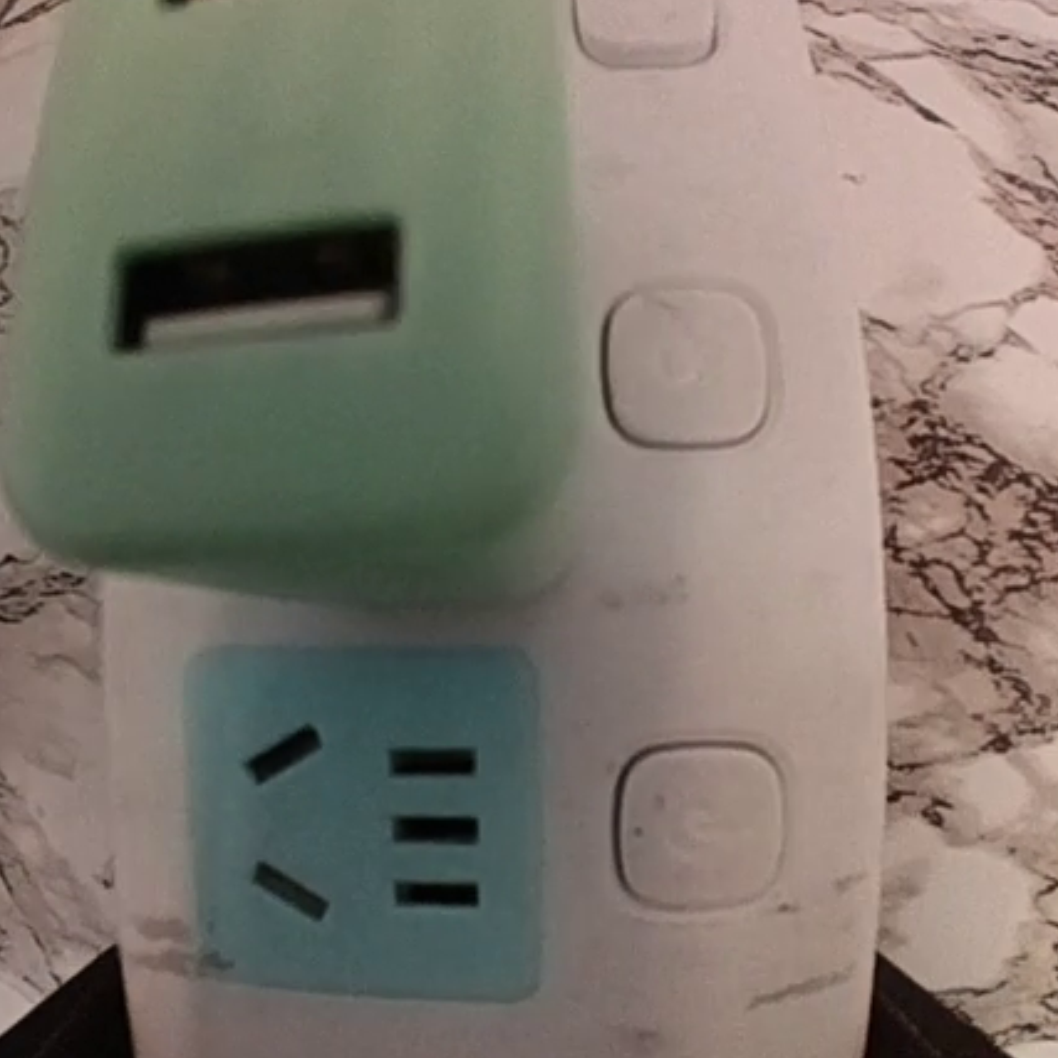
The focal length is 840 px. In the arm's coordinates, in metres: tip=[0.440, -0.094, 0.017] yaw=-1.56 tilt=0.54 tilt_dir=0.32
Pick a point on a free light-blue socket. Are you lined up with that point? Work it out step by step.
Free light-blue socket: pixel (362, 821)
Where the gripper would land: (484, 1000)
Offset right in the image ≈ -0.005 m
Offset up in the image ≈ 0.028 m
Image right, in the arm's axes = (cos(yaw), sin(yaw)) = (cos(-1.56), sin(-1.56)) = (0.011, -1.000)
Image up, in the arm's axes = (-sin(yaw), cos(yaw)) = (1.000, 0.011)
Move = offset right · image right + offset up · image up = -0.005 · (0.011, -1.000) + 0.028 · (1.000, 0.011) = (0.028, 0.005) m
Goal = tip + move = (0.440, -0.094) + (0.028, 0.005) = (0.468, -0.089) m
Length of the move = √(0.028² + 0.005²) = 0.028 m
Lined up (within 0.02 m)? 0.028 ≥ 0.02, so no
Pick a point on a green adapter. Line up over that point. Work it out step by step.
Green adapter: pixel (288, 276)
Where the gripper would land: (484, 1000)
Offset right in the image ≈ 0.001 m
Offset up in the image ≈ 0.065 m
Image right, in the arm's axes = (cos(yaw), sin(yaw)) = (cos(-1.56), sin(-1.56)) = (0.011, -1.000)
Image up, in the arm's axes = (-sin(yaw), cos(yaw)) = (1.000, 0.011)
Move = offset right · image right + offset up · image up = 0.001 · (0.011, -1.000) + 0.065 · (1.000, 0.011) = (0.065, 0.000) m
Goal = tip + move = (0.440, -0.094) + (0.065, 0.000) = (0.505, -0.094) m
Length of the move = √(0.065² + 0.000²) = 0.065 m
Lined up before moving (within 0.02 m)? 0.065 ≥ 0.02, so no
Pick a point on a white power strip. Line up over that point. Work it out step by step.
White power strip: pixel (734, 697)
Where the gripper would land: (484, 1000)
Offset right in the image ≈ 0.027 m
Offset up in the image ≈ 0.039 m
Image right, in the arm's axes = (cos(yaw), sin(yaw)) = (cos(-1.56), sin(-1.56)) = (0.011, -1.000)
Image up, in the arm's axes = (-sin(yaw), cos(yaw)) = (1.000, 0.011)
Move = offset right · image right + offset up · image up = 0.027 · (0.011, -1.000) + 0.039 · (1.000, 0.011) = (0.039, -0.027) m
Goal = tip + move = (0.440, -0.094) + (0.039, -0.027) = (0.479, -0.121) m
Length of the move = √(0.039² + (-0.027)²) = 0.047 m
Lined up before moving (within 0.02 m)? 0.047 ≥ 0.02, so no
